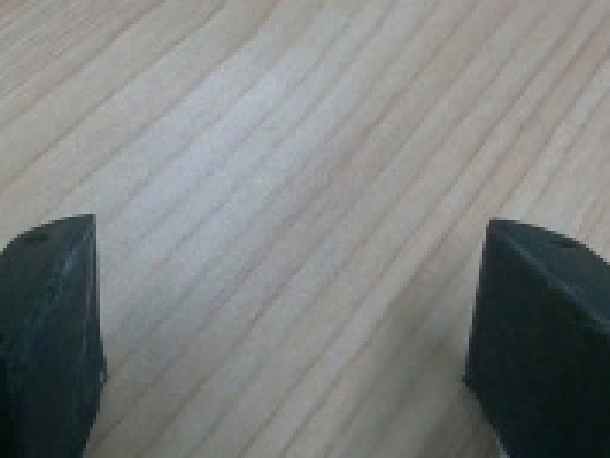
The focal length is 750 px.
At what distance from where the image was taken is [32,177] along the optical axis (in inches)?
4.68

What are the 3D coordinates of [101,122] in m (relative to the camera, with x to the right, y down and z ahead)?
(-0.035, -0.018, 0.126)

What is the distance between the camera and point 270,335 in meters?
0.109

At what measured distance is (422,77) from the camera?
0.138 m

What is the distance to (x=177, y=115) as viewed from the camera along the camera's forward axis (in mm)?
129

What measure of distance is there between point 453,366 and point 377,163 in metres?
0.037

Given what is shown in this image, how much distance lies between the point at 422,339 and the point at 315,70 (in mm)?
53

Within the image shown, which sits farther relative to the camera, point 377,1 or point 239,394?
point 377,1

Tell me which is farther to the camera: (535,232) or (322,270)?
(322,270)

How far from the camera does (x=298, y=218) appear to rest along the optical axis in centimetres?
12.0

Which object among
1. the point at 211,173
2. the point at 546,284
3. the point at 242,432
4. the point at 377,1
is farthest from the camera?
the point at 377,1

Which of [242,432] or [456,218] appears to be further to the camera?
[456,218]

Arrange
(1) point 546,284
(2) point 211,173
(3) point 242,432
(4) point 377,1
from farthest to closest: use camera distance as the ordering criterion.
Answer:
(4) point 377,1 → (2) point 211,173 → (3) point 242,432 → (1) point 546,284

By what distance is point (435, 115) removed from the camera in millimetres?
134

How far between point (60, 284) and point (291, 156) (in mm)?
58

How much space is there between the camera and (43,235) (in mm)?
85

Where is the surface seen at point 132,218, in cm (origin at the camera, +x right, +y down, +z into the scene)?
(-2.8, -0.2, 11.7)

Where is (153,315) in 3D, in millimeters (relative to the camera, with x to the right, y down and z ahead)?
(-23, 13, 109)

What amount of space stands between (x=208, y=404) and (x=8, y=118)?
61 millimetres

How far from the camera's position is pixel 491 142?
13.2 centimetres

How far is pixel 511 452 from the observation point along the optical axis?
90mm

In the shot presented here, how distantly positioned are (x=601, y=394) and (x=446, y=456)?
0.040 metres

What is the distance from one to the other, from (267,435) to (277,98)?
6.0 centimetres
